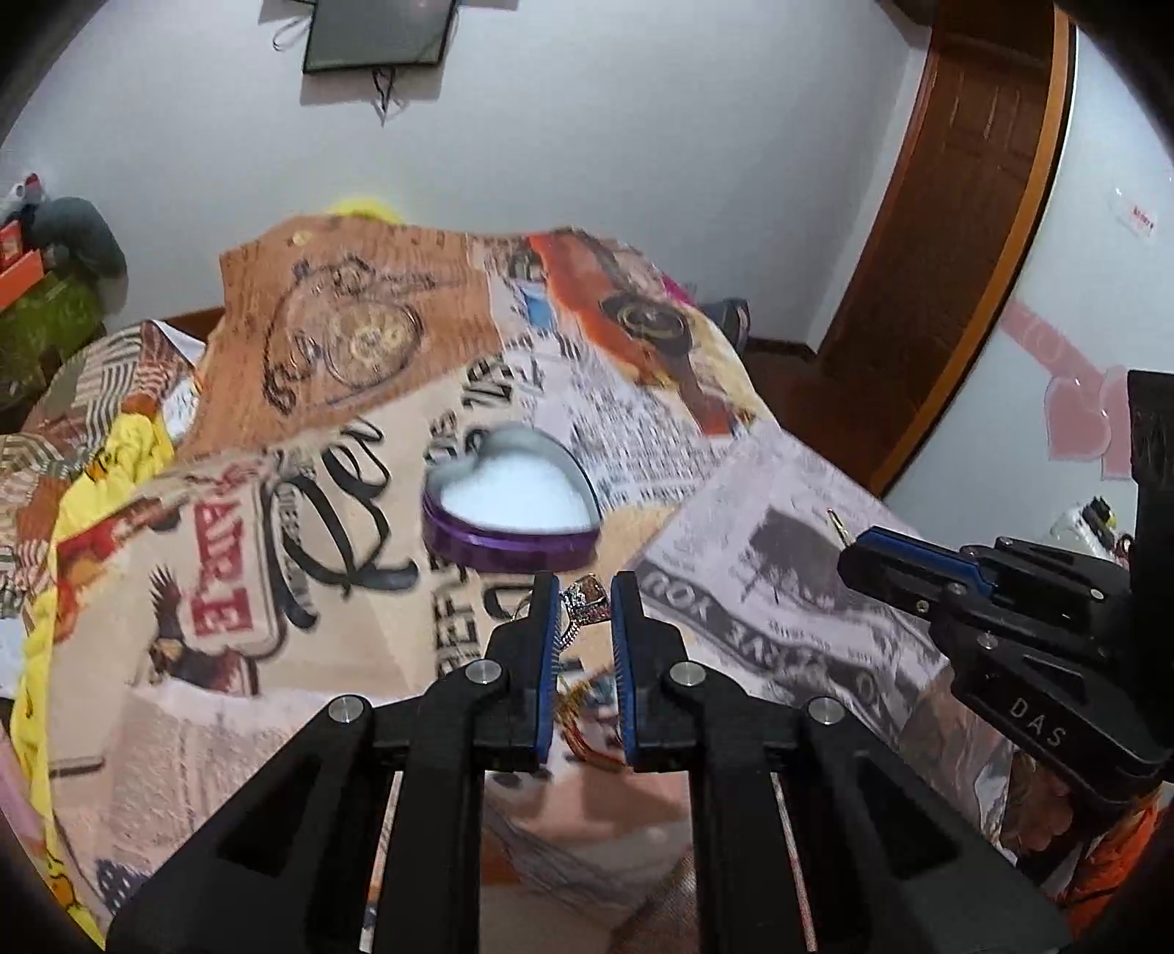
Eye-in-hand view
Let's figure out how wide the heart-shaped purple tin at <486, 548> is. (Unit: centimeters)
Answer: ~9.9 centimeters.
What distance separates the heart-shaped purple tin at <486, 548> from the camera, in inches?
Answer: ~9.0 inches.
